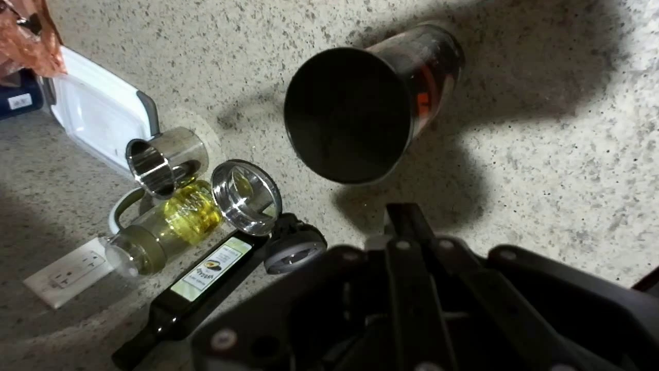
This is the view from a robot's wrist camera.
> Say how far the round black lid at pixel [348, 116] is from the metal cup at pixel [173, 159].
45.4 cm
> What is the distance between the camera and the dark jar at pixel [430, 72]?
25.5 cm
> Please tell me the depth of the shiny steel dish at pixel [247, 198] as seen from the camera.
62.1 cm
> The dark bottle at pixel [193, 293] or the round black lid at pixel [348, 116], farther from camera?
The dark bottle
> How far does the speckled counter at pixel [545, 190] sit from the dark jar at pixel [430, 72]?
22.6 cm
